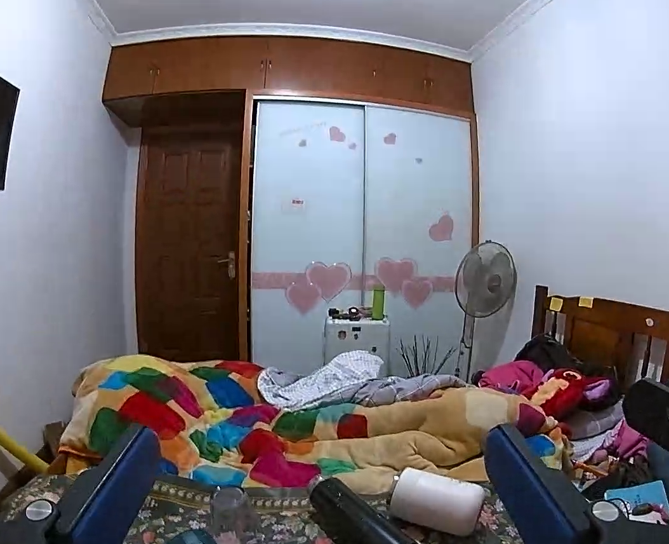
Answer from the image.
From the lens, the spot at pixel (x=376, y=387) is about 1087 mm away.
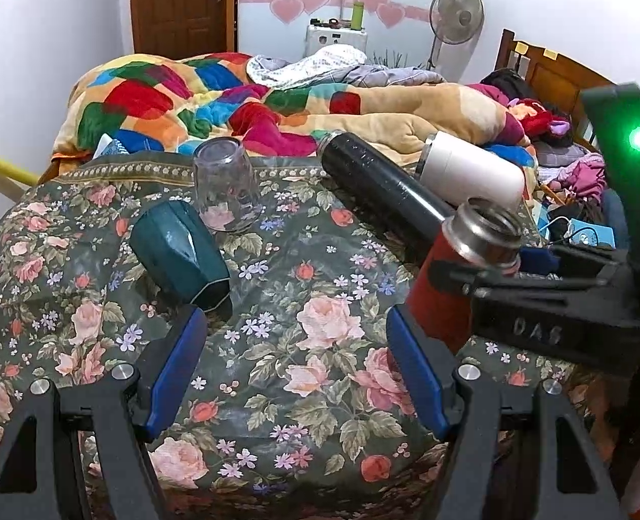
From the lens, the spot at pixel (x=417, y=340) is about 97 mm away.
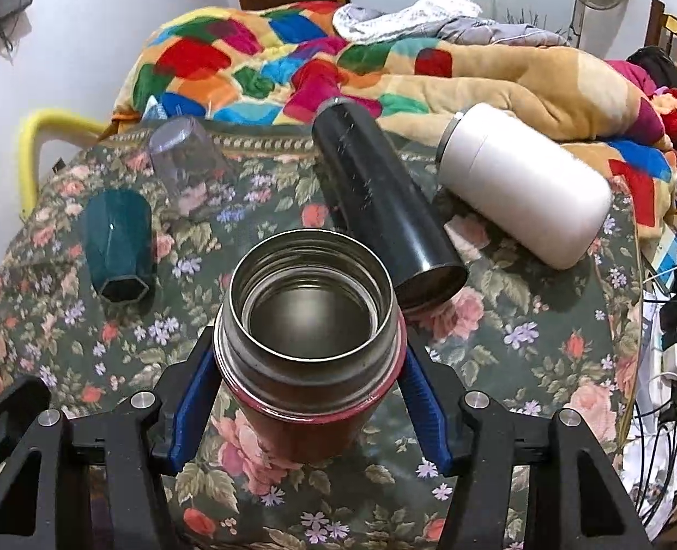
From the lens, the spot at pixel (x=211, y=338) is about 101 mm away.
